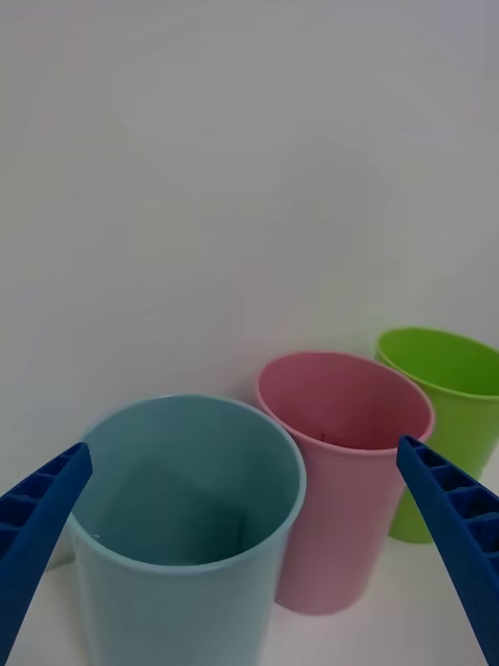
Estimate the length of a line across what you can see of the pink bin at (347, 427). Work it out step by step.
True span ≈ 24.9 cm
Opposite edges: (340, 353), (363, 591)
Span in the image = √((363 − 340)² + (591 − 353)²) = 239 px
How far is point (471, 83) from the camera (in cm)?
48.8
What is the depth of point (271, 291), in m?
0.447
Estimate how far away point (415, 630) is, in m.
0.406
